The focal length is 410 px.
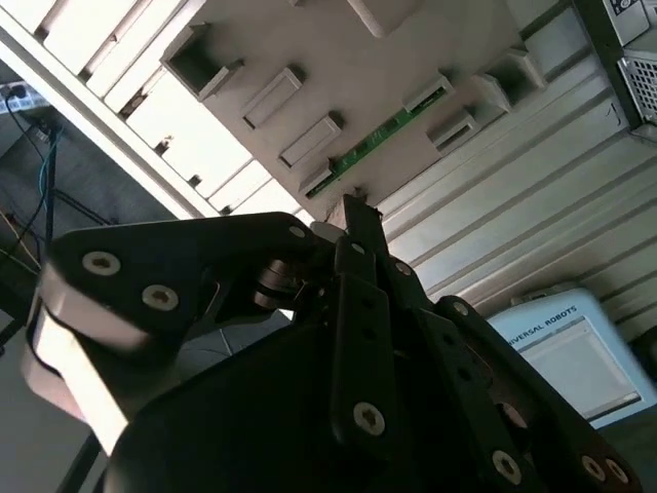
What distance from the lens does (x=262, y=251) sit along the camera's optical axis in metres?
0.10

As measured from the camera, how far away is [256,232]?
0.353 feet

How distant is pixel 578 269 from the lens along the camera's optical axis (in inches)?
15.78

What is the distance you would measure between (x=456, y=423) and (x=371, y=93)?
0.29 m

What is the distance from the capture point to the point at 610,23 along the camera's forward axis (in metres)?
0.28

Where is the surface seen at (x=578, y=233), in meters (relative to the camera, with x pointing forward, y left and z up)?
(0.381, -0.238, 0.009)

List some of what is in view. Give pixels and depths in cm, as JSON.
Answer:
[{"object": "grey holder tray", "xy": [411, 62], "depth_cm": 30.7}]

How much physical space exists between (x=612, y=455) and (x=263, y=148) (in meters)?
0.31

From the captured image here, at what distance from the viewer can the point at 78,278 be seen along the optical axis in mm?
70

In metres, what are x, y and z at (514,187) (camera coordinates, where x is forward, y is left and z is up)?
(0.361, -0.167, 0.050)

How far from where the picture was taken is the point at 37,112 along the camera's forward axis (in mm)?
1163

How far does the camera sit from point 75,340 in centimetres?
7.1

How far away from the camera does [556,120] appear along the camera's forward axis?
33.0 cm

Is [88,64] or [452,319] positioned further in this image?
[88,64]

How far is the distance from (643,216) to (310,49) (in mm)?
331

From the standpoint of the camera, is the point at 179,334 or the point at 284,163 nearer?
the point at 179,334

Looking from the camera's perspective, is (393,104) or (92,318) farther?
(393,104)

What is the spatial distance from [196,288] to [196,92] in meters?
0.24
